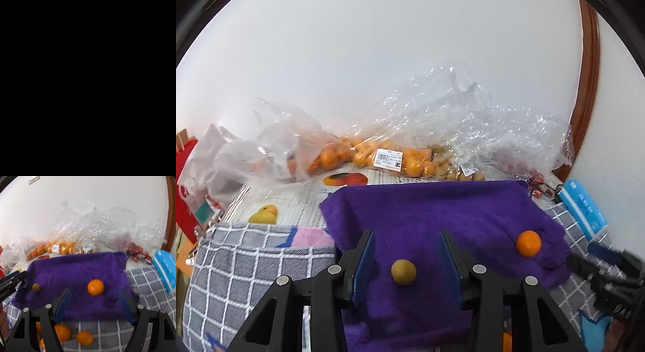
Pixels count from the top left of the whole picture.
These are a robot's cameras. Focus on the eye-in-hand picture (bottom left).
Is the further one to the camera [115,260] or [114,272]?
[115,260]

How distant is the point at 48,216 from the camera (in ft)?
1.22

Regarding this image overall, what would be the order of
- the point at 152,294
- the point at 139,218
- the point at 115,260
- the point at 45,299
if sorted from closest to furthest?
the point at 152,294 < the point at 45,299 < the point at 115,260 < the point at 139,218

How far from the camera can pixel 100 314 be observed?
0.14 metres

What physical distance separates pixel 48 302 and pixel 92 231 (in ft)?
0.94

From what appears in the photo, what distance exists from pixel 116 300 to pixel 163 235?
358mm

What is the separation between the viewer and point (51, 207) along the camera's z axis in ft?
1.11

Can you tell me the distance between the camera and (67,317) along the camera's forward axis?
0.14 m

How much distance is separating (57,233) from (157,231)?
474 mm

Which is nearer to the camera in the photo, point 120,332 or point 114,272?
point 120,332

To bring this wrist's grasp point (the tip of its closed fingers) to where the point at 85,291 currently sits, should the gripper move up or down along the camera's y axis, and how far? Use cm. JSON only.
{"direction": "down", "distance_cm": 3.0}

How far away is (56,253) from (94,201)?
315 mm

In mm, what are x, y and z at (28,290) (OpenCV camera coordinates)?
(-207, 85, 222)

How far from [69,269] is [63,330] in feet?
0.67

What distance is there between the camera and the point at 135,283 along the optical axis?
0.21 metres

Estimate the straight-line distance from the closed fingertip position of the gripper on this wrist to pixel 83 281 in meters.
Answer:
0.12

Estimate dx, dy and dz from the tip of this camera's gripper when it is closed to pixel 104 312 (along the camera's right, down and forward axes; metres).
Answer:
(0.019, 0.049, 0.009)

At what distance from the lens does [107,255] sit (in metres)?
0.29

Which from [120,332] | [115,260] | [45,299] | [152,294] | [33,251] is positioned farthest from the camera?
[33,251]

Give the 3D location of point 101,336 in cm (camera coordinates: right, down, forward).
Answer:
(2.4, 14.8, 12.0)

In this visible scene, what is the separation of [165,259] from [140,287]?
12.8 cm

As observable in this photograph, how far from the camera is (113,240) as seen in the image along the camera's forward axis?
287 mm

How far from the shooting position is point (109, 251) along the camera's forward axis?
0.32 meters

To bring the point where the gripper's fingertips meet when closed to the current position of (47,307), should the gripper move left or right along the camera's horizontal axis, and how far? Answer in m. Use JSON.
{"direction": "left", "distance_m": 0.052}

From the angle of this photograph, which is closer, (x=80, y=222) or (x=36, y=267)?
(x=36, y=267)

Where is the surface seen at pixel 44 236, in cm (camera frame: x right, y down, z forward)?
(-27.1, -17.0, 44.2)

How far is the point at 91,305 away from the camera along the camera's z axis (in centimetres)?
17.9
